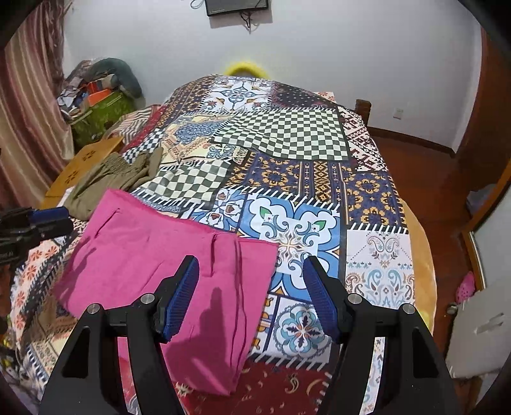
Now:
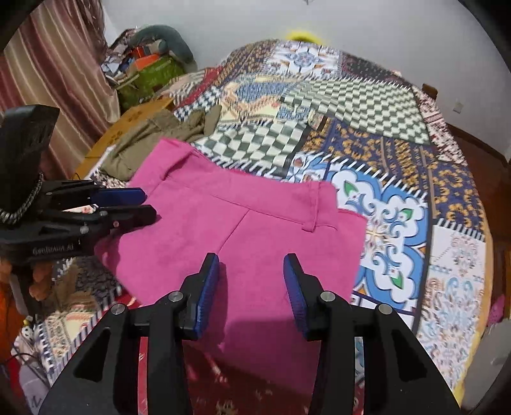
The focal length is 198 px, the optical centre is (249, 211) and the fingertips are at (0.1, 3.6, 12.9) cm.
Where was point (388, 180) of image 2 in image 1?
[300, 200]
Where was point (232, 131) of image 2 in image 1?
[170, 173]
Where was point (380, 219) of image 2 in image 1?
[293, 233]
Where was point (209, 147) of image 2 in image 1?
[152, 190]
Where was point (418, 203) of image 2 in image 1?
[331, 214]
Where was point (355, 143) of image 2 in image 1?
[274, 172]
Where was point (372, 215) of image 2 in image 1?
[286, 230]
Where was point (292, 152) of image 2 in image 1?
[218, 188]
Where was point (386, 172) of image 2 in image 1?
[299, 193]
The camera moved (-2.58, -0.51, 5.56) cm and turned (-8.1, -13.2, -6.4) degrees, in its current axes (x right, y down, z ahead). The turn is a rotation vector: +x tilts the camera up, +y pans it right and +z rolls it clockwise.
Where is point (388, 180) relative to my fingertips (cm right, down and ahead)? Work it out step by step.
In image 1: (300, 200)
Lens distortion: too large to triangulate
Depth by eye ≈ 18.3 cm
Right of the camera ≈ 15.8 cm
Down from the camera ≈ -3.6 cm
Offset = (right, down, depth) - fingertips = (15.8, -3.6, 18.3) - (0.1, 3.6, 12.9) = (15.7, -7.2, 5.4) cm
Between the fingers? no
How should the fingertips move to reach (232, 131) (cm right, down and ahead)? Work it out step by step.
In image 1: (170, 173)
Lens distortion: small
Corrected for the turn = (170, 173) rotated by (8.1, 13.2, 6.4) degrees = (223, 140)
Parallax in x = 223 - 232 = -9 px, too small to triangulate
Depth by eye ≈ 26.0 cm
Right of the camera ≈ -2.3 cm
Down from the camera ≈ -11.3 cm
Offset = (right, down, depth) - fingertips = (-2.3, -11.3, 26.0) - (0.1, 3.6, 12.9) = (-2.4, -14.9, 13.1) cm
Between the fingers? no
